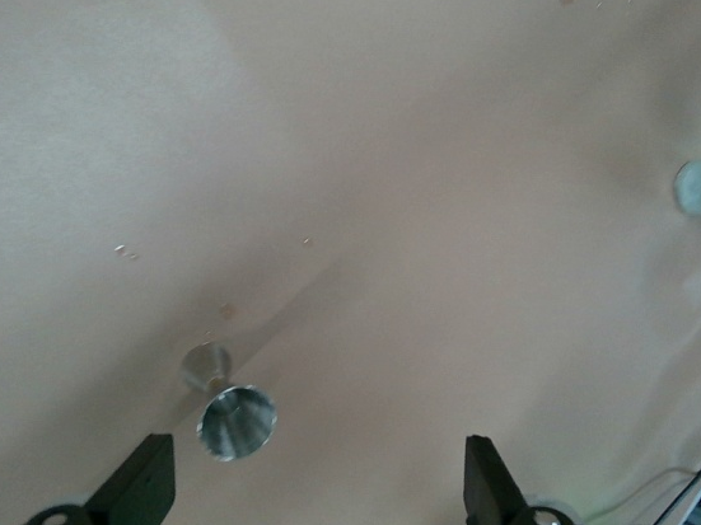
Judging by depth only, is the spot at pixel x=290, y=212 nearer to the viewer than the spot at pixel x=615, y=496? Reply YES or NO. YES
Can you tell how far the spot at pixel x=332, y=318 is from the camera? 45.6 cm
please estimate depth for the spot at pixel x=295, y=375 44.7 cm
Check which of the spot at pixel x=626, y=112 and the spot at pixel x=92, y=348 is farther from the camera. the spot at pixel x=626, y=112
